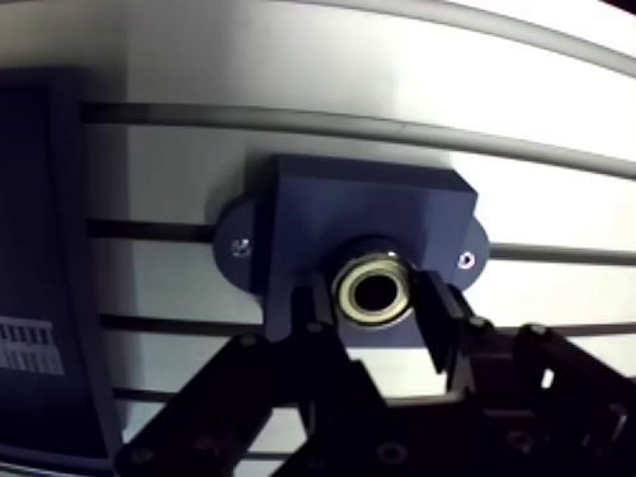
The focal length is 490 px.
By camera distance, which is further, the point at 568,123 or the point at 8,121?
the point at 568,123

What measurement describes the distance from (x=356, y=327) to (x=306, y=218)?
0.051m

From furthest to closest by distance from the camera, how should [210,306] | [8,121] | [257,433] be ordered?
[210,306]
[8,121]
[257,433]

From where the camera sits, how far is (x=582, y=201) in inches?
8.36

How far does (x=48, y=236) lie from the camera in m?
0.182

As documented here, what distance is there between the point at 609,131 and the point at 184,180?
19.2 cm

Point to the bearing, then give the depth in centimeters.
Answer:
[378, 289], 17.9 centimeters

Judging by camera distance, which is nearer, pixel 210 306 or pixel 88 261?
pixel 88 261

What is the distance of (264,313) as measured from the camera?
0.191 metres

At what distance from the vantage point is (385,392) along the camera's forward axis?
25.6 cm

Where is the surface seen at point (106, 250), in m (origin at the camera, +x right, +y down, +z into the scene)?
(-0.091, 0.005, 0.195)

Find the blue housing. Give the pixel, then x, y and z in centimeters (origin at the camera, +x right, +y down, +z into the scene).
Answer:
[370,208], at (1.9, -1.1, 17.4)

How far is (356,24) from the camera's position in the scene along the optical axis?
164 millimetres

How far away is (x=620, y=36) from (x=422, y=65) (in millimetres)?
100

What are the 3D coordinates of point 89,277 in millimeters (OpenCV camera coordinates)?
(-98, 17, 193)

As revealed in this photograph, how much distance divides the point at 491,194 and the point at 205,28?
137 millimetres

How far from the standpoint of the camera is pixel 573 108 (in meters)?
0.189

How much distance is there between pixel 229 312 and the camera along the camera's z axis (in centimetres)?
21.7

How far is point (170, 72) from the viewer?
0.538ft
